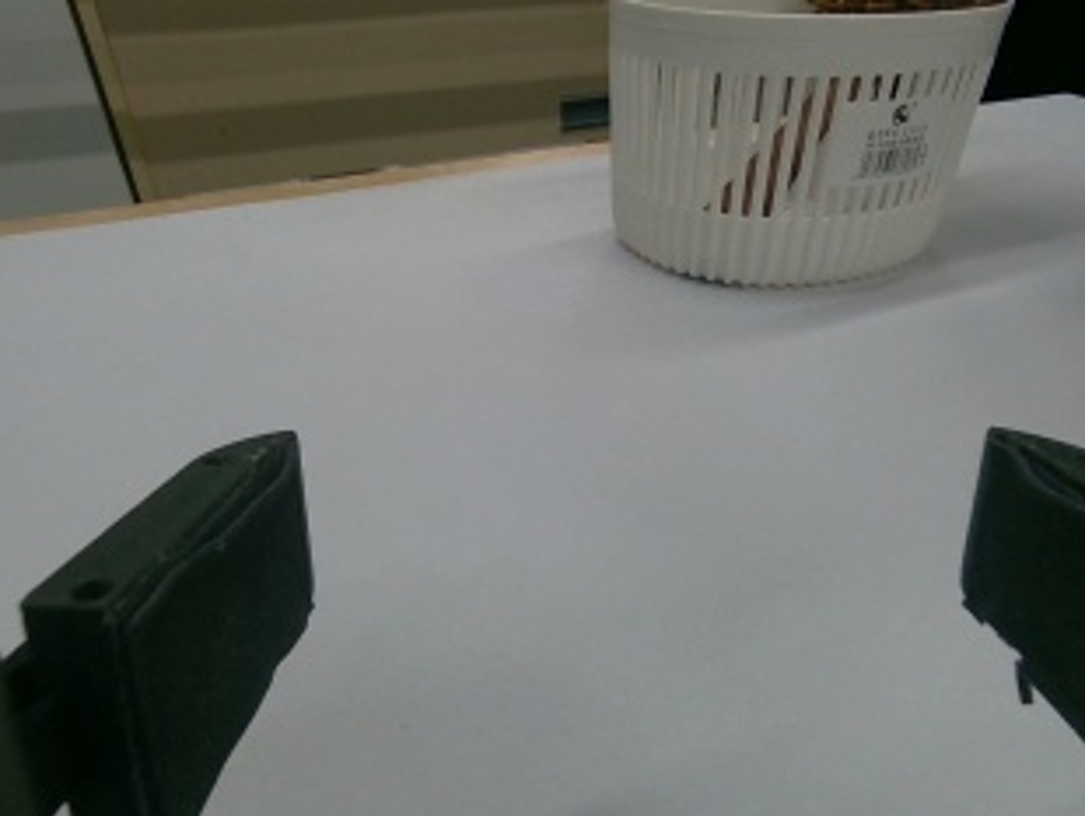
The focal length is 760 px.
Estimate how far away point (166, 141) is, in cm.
126.4
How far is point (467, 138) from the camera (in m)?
1.484
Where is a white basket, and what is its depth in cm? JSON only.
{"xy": [792, 127], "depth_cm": 26.8}
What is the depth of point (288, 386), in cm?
25.3
